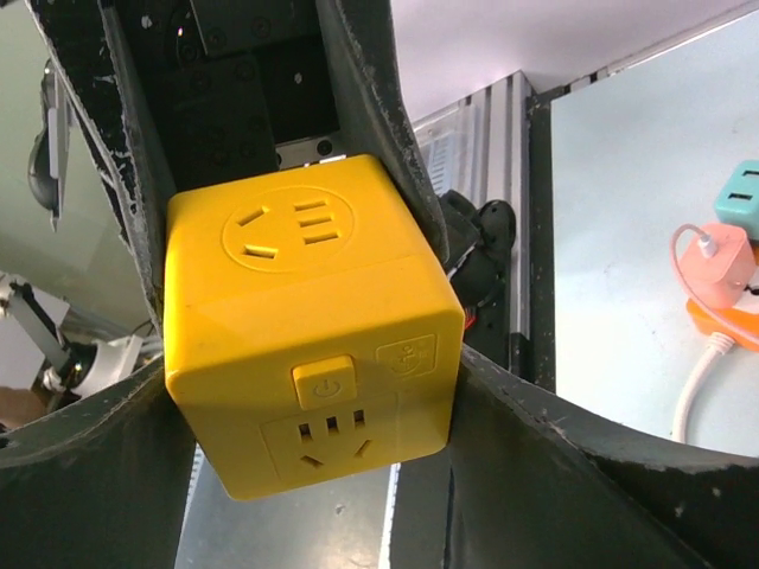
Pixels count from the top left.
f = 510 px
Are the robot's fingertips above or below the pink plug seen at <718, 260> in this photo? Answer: Below.
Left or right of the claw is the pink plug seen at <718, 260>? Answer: Right.
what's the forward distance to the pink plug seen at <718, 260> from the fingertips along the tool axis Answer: 5.3 inches.
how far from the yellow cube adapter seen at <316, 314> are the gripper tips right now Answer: 2.0 inches.
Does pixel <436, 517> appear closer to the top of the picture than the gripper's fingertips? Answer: No.
